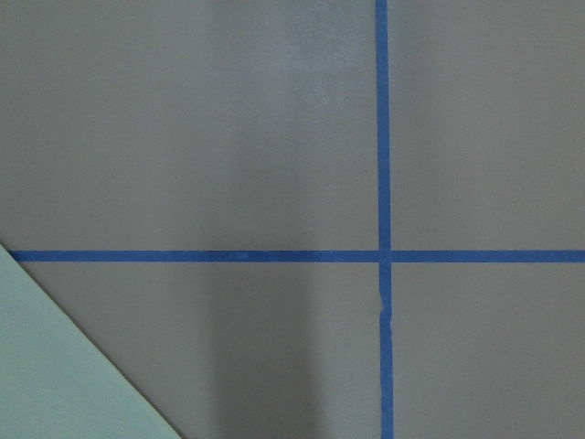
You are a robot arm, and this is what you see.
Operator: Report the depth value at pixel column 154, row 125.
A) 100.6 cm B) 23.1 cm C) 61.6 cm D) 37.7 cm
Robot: D
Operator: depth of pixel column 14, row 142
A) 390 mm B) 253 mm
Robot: A
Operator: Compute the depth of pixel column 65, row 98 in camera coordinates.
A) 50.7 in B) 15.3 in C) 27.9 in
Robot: B
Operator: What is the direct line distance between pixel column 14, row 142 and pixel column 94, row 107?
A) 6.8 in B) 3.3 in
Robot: B
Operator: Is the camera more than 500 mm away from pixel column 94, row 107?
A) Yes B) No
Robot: B
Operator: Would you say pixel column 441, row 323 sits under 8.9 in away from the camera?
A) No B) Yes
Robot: A
